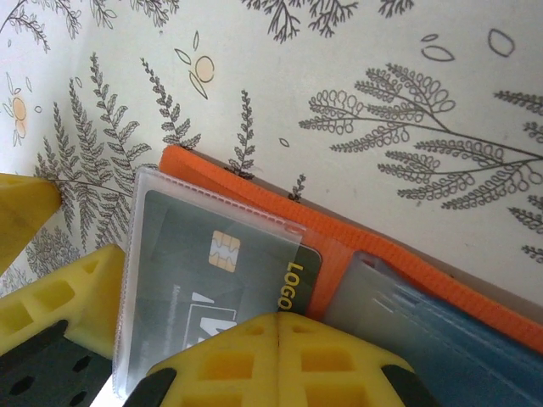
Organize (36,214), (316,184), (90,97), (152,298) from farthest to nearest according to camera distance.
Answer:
(36,214) > (90,97) > (152,298) > (316,184)

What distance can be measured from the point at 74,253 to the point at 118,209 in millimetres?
51

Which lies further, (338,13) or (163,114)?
(163,114)

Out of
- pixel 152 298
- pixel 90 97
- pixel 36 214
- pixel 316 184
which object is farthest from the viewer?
pixel 36 214

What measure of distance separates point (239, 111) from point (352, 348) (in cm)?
6.6

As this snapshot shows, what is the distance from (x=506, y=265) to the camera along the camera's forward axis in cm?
6.6

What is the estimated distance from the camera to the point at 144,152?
0.389ft

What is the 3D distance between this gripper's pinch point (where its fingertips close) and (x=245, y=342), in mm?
22

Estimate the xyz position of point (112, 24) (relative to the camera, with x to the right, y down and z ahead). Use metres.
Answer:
(-0.056, -0.062, 0.114)

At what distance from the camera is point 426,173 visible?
70 mm

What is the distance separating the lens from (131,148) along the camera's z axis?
12.2 centimetres

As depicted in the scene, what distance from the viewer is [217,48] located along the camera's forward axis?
92 mm

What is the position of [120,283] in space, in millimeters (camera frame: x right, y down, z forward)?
(-57, 30, 123)

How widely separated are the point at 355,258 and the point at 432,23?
0.05 meters

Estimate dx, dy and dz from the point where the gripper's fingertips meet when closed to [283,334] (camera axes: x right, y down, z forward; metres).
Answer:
(0.001, -0.005, -0.017)

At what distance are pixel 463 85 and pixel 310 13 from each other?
38 millimetres

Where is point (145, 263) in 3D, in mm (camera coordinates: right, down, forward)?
(-40, 19, 102)

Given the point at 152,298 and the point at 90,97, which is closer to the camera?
the point at 152,298

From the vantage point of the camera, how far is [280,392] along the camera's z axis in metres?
0.06

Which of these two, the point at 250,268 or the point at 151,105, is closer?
the point at 250,268

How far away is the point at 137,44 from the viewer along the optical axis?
0.358ft

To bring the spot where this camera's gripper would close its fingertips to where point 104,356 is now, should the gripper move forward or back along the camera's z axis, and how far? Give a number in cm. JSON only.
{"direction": "forward", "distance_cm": 2.2}

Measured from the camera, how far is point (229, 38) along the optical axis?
9.0 cm

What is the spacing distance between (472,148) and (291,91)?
0.04 m

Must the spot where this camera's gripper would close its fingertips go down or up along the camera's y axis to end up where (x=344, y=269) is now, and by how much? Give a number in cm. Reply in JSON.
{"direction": "up", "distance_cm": 1.9}

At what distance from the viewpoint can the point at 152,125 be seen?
0.11 meters
